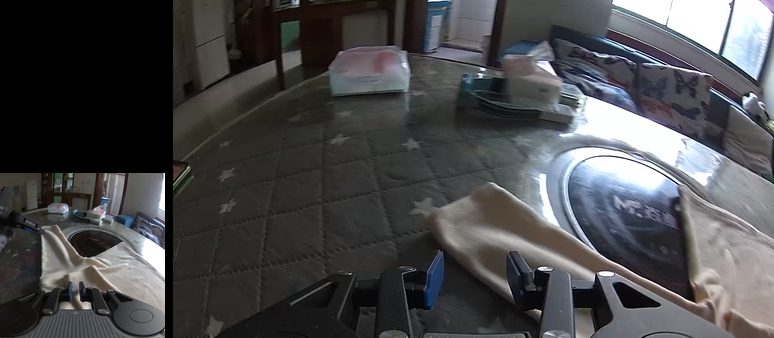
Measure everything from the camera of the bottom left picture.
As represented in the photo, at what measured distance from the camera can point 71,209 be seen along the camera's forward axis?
72.8 cm

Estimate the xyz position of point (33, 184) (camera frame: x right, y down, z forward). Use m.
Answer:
(-1.950, -3.038, 2.718)

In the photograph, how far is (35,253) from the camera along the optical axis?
24.8 centimetres

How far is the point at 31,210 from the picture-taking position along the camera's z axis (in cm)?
338.5

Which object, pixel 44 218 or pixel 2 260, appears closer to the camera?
pixel 2 260

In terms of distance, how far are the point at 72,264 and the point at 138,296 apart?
0.18 m

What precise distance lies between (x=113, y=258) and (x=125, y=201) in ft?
7.10

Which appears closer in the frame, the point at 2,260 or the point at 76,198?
the point at 2,260

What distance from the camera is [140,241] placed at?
1.358 feet

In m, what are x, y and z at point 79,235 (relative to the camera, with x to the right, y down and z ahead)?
(-0.009, -0.078, 0.367)

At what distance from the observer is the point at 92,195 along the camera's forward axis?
2.25 meters

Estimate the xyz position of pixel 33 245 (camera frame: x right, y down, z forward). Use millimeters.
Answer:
(-158, -33, 277)

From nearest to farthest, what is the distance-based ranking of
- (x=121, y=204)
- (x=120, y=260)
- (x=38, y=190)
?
(x=120, y=260) → (x=121, y=204) → (x=38, y=190)

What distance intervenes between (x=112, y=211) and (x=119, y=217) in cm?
336.4

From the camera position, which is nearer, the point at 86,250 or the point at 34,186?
the point at 86,250

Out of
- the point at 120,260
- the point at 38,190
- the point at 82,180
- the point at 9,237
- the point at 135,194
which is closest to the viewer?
the point at 9,237

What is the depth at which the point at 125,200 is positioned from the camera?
175.8 centimetres

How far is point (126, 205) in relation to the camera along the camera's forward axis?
5.875 feet

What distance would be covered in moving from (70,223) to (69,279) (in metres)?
0.35

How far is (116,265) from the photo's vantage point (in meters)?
0.25

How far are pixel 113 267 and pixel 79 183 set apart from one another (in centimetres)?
302.9

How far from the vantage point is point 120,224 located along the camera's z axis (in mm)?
576

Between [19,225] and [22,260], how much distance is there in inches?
3.84
